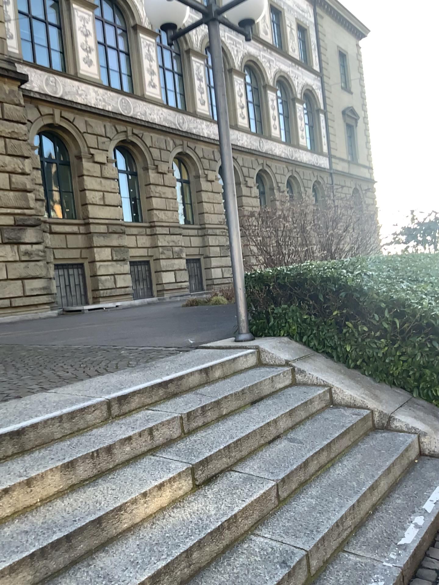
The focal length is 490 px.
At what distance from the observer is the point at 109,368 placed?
4051mm

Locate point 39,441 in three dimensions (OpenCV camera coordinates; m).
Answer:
(-0.95, 0.82, 2.60)

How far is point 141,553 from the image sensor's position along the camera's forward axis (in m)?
2.06

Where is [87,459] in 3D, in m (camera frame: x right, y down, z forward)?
(-0.68, 0.89, 2.52)

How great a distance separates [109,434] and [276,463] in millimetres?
977

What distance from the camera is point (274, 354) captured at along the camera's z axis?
441cm

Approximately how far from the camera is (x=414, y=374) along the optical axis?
13.5 ft

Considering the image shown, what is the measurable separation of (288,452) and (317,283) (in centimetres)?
208

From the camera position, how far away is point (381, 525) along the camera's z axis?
262cm

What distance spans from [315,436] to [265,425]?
34 cm

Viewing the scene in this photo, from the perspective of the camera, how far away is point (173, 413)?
10.2 ft

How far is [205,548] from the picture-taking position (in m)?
2.19

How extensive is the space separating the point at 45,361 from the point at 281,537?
2836 millimetres

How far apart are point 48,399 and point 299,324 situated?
2.57 m

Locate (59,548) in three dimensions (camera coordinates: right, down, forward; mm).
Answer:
(-654, 1079, 2012)

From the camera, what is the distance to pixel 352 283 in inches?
177

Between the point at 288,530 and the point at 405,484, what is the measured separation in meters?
1.07

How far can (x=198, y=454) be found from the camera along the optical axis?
108 inches
